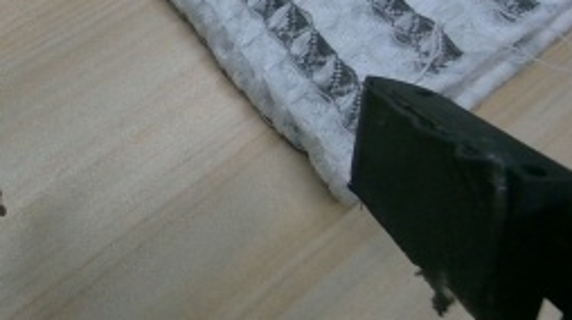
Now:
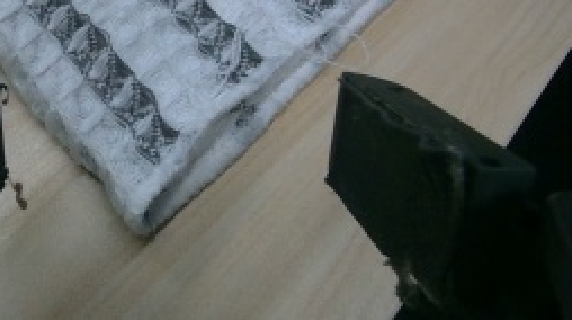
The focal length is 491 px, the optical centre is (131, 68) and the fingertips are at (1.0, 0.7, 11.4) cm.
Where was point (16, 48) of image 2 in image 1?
[223, 19]
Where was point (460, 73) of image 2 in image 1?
out of view
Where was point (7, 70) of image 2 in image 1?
[211, 39]
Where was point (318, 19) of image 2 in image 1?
[519, 20]
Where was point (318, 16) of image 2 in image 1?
[519, 17]
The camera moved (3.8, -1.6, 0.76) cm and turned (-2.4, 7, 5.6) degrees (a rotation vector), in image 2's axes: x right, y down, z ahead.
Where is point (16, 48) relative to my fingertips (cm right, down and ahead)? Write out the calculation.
Match in image 1: (223, 19)
Lens distortion: small
Without the rotation = (223, 19) rotated by (2.4, -7, -5.6) degrees = (156, -7)
Shift in x = 156 - 16 = 140 px
Pixels from centre = 156 - 131 = 25 px
Depth = (focal length × move right - pixels from centre × move ahead) / shift = (491 × 3.8 - 25 × 0.76) / 140 = (1865.8 - 19) / 140 = 1846.8 / 140 = 13.2 cm
Right of the camera = (x - centre x) × depth / focal length = (16 - 131) × 13.2 / 491 = -3.1 cm
Down from the camera = (y - centre y) × depth / focal length = (48 - 68) × 13.2 / 491 = -0.5 cm
Offset = (right, down, depth) - fingertips = (-3.1, -0.5, 13.2) - (1.0, 0.7, 11.4) = (-4.1, -1.2, 1.8) cm
Between the fingers? no
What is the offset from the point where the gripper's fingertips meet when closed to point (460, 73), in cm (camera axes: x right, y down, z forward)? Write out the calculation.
Match in image 1: out of view, so can't triangulate
Depth ≈ 14.3 cm
Right of the camera = (x - centre x) × depth / focal length = (460 - 131) × 14.3 / 491 = 9.6 cm
Down from the camera = (y - centre y) × depth / focal length = (73 - 68) × 14.3 / 491 = 0.1 cm
Offset = (right, down, depth) - fingertips = (9.6, 0.1, 14.3) - (1.0, 0.7, 11.4) = (8.6, -0.6, 2.9) cm
Between the fingers? no
